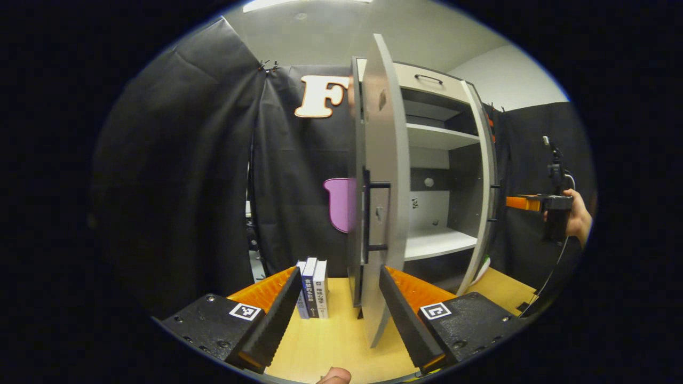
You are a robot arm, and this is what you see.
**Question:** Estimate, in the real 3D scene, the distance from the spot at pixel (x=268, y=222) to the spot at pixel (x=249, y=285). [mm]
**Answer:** 373 mm

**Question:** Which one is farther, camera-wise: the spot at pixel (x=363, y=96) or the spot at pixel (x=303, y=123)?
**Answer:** The spot at pixel (x=303, y=123)

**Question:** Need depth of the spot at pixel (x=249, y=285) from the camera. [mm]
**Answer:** 618 mm

